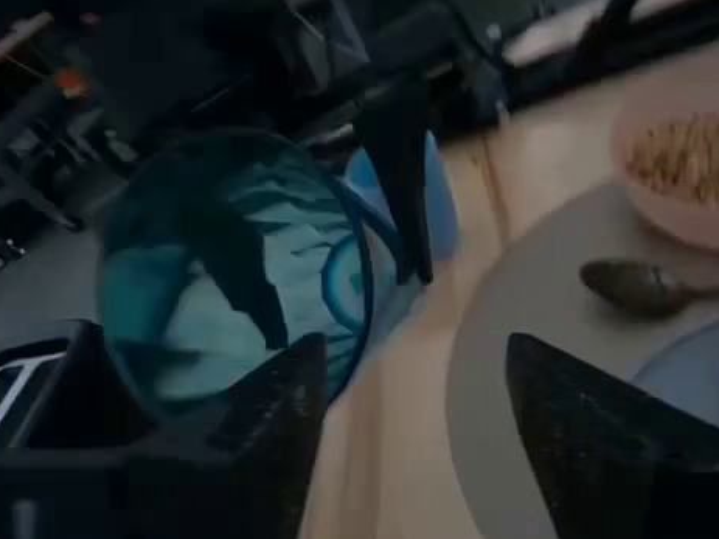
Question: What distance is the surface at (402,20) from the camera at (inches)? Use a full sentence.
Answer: The camera sees the surface at (402,20) at a depth of 7.4 in.

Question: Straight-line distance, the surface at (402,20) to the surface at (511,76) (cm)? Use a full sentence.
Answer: The real-world distance between the surface at (402,20) and the surface at (511,76) is approximately 41.8 cm.

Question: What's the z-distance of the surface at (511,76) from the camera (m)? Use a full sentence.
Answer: The camera sees the surface at (511,76) at a depth of 0.556 m.

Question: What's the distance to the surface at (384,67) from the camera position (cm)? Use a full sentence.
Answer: The z-distance from the camera to the surface at (384,67) is 19.4 cm.

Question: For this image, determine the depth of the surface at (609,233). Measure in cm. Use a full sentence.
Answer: The surface at (609,233) lies at roughly 38.5 cm from the camera.

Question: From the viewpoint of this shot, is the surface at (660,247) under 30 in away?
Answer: Yes

